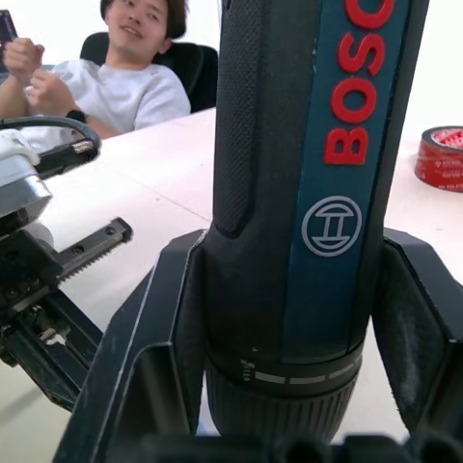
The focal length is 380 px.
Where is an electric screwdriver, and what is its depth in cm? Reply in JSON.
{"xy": [316, 72], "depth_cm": 6.0}
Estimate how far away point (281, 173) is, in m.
0.06
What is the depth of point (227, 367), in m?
0.09
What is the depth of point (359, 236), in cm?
7.0
